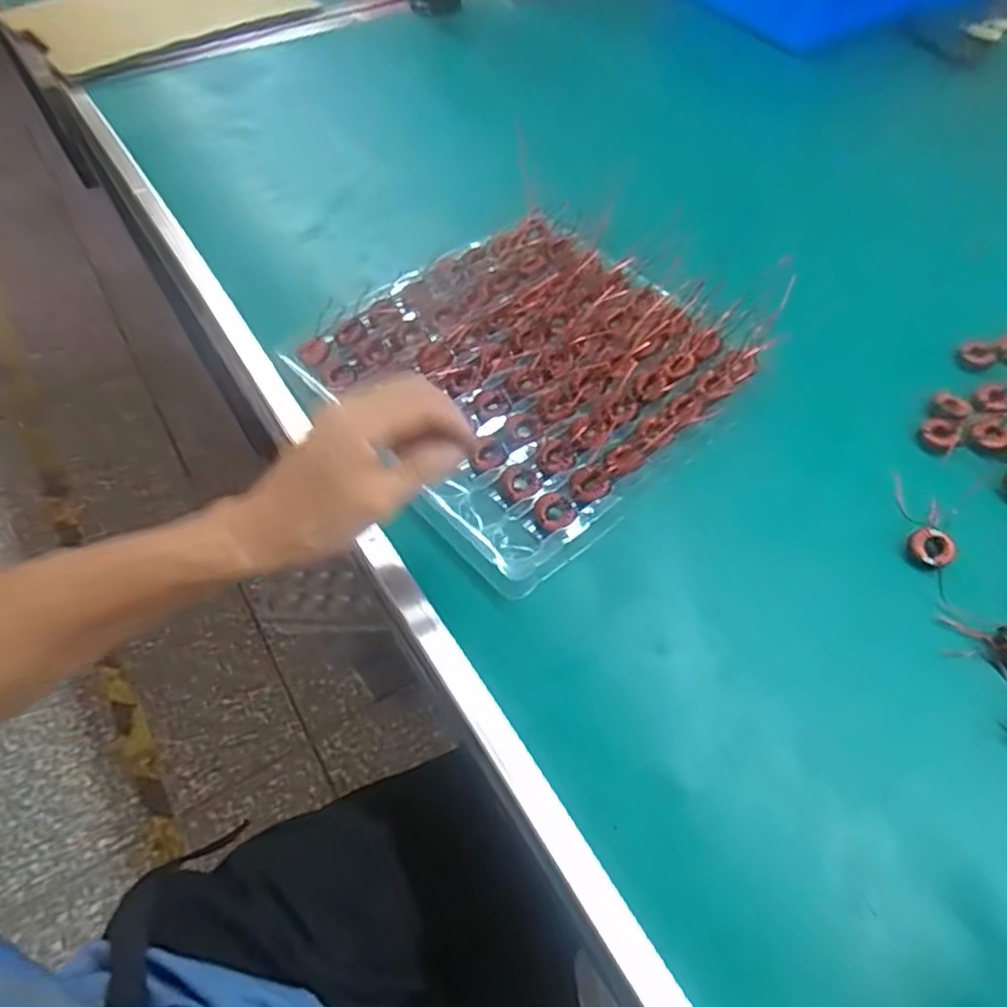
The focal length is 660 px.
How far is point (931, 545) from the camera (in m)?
0.429
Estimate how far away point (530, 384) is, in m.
0.494
